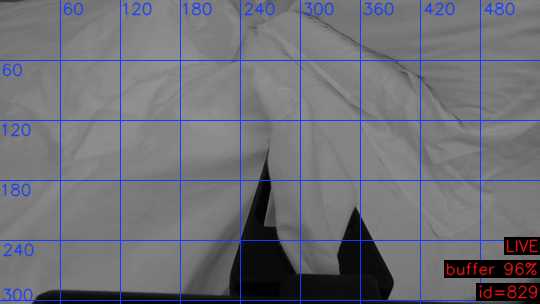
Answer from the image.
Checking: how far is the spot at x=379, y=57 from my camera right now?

roughly 62.9 cm

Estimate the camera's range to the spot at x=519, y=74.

roughly 39.7 cm

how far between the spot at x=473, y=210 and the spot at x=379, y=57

roughly 38.1 cm

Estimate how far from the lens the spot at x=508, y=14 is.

roughly 39.1 cm

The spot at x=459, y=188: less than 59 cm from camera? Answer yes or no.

yes

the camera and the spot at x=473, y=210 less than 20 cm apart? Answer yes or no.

no

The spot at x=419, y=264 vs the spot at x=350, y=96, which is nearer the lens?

the spot at x=419, y=264

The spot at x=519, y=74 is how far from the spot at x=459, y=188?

roughly 18.4 cm

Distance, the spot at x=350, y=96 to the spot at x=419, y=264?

roughly 37.8 cm

